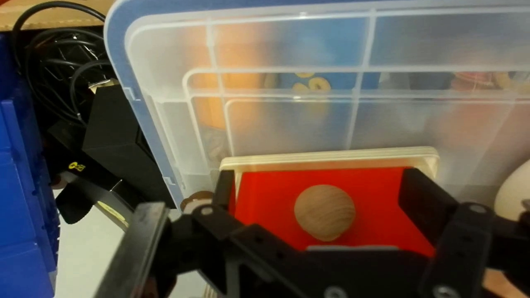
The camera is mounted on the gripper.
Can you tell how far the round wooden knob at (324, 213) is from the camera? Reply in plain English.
I'd say 0.189 meters.
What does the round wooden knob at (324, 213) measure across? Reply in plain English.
About 0.036 meters.
